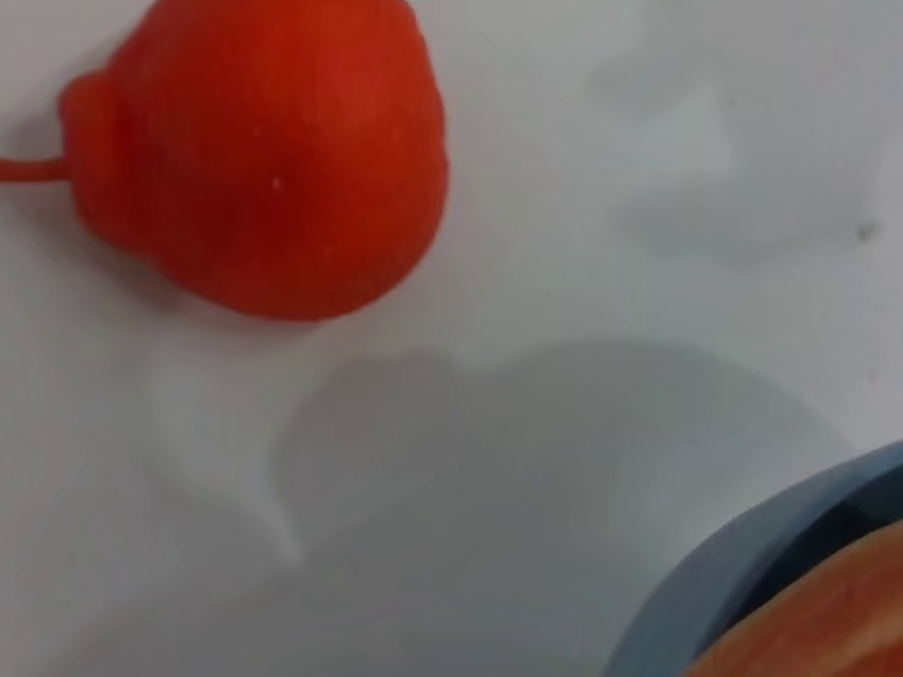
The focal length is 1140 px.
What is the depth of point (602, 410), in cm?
28.1
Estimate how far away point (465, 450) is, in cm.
27.3
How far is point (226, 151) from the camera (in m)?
0.231
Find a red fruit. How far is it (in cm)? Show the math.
Pixel: (253, 147)
Edges: (138, 27), (390, 288)
Apparent span = √((390 - 138)² + (288 - 27)²) = 363 px
Real span ≈ 7.9 cm
Distance from the camera = focal length × real span / apparent span = 1140 × 7.9 / 363 = 24.8 cm
